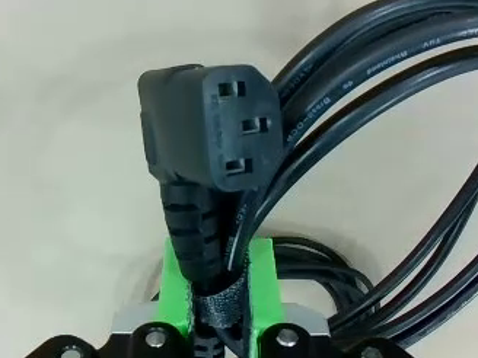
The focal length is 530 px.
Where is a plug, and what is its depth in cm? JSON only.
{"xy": [212, 120], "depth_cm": 9.3}
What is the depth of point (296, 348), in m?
0.105
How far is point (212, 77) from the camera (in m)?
0.091
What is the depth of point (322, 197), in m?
0.291
